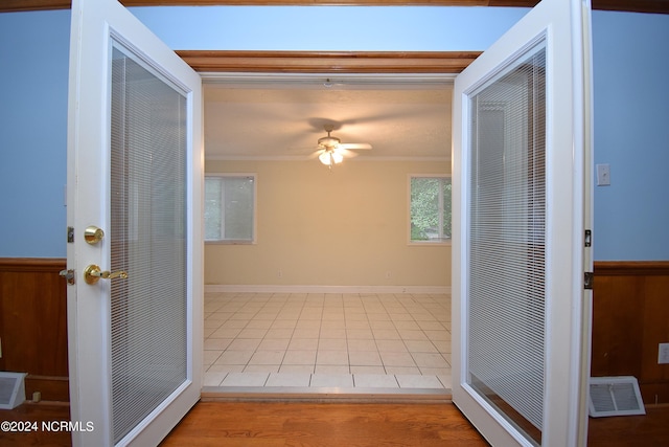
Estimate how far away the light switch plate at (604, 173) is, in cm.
160.2
